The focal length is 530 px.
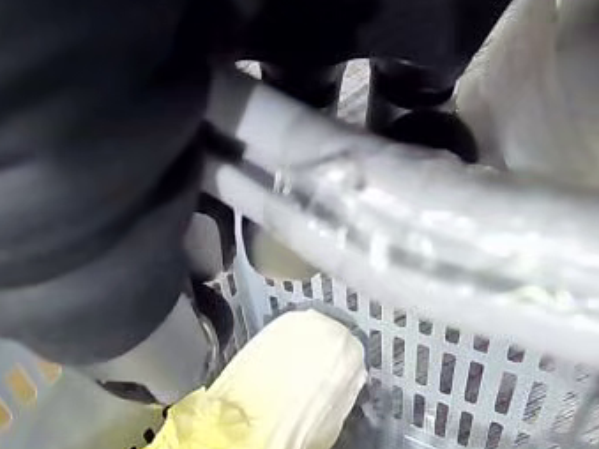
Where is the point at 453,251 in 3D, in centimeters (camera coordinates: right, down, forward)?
(1.6, 0.3, 6.1)

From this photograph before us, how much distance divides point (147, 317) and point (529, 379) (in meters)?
0.249

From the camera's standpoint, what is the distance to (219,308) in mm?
117

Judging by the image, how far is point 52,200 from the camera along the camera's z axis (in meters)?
0.058

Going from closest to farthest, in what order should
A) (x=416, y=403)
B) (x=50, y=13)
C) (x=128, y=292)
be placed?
(x=50, y=13) < (x=128, y=292) < (x=416, y=403)

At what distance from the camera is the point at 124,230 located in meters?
0.069

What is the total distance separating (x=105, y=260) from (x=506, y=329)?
0.159ft

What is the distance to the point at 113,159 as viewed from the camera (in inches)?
2.42

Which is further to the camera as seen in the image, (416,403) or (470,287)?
(416,403)

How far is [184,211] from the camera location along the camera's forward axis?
7.6 cm

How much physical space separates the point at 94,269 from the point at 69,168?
0.017 metres

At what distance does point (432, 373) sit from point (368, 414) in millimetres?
69

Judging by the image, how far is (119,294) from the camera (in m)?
0.072

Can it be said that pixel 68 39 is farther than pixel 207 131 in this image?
No

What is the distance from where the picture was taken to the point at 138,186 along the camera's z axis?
6.6cm

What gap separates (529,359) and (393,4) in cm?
24.0

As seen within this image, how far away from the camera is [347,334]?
0.318 metres

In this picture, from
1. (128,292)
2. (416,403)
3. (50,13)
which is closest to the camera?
(50,13)

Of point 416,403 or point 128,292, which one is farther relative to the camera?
point 416,403

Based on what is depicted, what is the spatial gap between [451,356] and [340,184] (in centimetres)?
25.3

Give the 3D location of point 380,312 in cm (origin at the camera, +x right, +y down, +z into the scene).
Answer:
(4.4, 5.0, 31.5)

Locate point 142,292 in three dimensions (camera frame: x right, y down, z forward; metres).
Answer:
(-0.023, 0.010, 0.075)

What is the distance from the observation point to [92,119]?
0.057 metres
